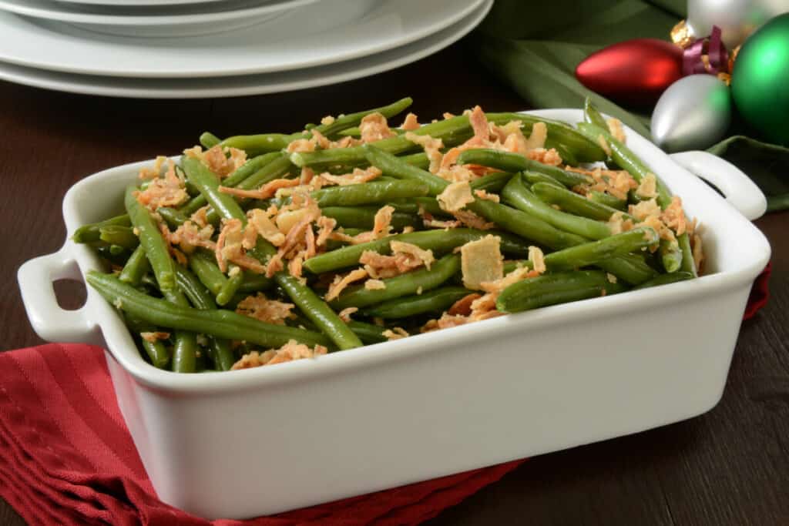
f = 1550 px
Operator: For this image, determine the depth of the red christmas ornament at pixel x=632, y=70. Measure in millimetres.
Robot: ~786 millimeters.
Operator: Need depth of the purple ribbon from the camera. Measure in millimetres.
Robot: ~799 millimeters.
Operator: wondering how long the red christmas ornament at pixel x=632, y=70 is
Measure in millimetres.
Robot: ~55 millimeters.
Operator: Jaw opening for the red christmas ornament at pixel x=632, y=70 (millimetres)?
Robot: ~33 millimeters.
